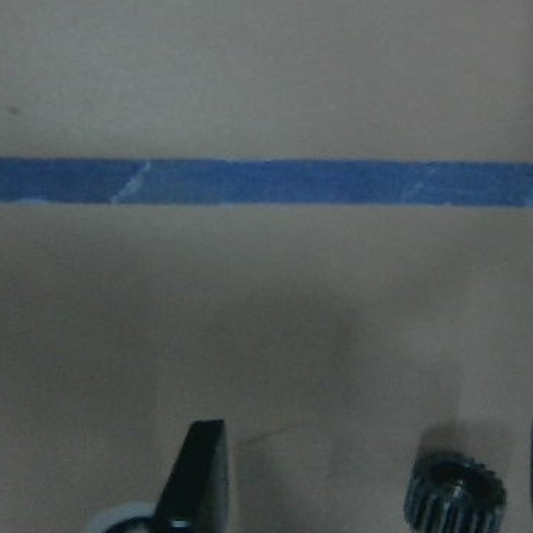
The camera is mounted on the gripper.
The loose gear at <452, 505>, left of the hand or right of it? Right, as far as I can tell.
